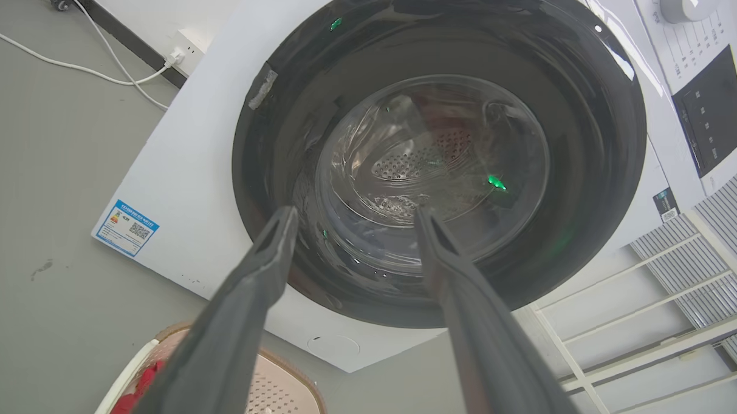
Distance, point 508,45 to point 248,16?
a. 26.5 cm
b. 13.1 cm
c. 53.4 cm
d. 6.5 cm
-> a
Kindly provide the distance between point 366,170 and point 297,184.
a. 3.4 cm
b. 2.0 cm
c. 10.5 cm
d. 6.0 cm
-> c
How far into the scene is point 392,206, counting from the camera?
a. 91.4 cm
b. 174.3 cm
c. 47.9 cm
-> c
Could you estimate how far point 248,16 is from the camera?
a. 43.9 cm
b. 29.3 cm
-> b
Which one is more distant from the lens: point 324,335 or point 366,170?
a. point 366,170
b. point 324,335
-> b
